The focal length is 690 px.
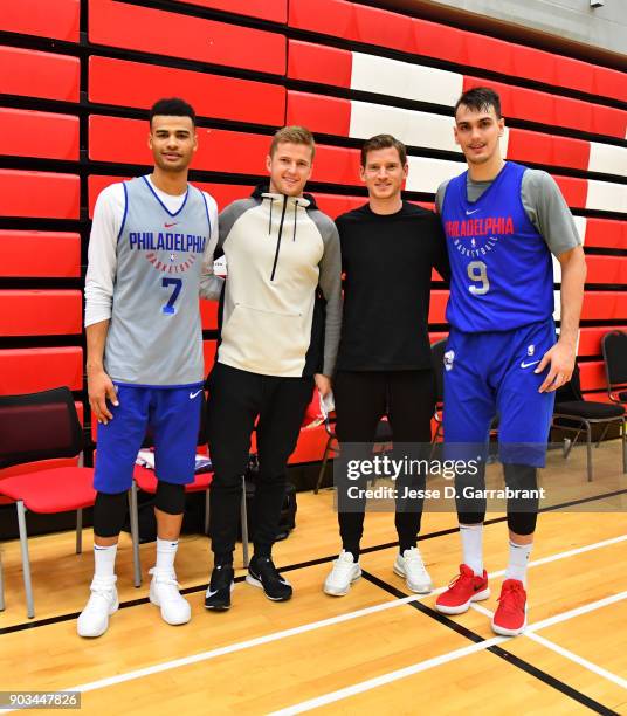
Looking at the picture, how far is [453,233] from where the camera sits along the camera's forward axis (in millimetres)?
2674

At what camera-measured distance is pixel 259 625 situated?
2619mm

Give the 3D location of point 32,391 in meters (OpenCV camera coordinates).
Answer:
(-1.43, 0.17, 3.48)

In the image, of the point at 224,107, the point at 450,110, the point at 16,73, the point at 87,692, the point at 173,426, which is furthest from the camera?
the point at 450,110

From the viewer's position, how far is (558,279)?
17.7 feet

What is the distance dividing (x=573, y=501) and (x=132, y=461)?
2.93m

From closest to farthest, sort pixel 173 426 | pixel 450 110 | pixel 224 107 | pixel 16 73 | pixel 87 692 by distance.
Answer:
pixel 87 692 < pixel 173 426 < pixel 16 73 < pixel 224 107 < pixel 450 110

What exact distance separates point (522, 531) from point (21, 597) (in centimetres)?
204

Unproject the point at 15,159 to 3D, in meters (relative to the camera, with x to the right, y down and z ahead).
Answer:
(-1.49, -1.00, 3.44)

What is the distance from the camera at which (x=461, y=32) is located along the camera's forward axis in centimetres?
480

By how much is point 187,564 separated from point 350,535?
0.82 metres

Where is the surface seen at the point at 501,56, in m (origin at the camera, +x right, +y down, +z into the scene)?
(1.38, -2.22, 5.05)

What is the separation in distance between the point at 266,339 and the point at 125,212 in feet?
2.26

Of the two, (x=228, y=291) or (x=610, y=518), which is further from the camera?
(x=610, y=518)

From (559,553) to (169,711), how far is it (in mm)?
2153

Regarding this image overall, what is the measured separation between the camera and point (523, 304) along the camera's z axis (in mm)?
2521

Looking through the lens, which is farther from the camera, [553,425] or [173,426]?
[553,425]

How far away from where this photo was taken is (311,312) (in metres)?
2.76

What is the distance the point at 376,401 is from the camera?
110 inches

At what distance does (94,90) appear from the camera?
3.53 m

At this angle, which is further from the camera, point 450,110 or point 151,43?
point 450,110

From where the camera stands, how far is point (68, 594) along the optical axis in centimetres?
286

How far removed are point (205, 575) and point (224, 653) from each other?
0.71m
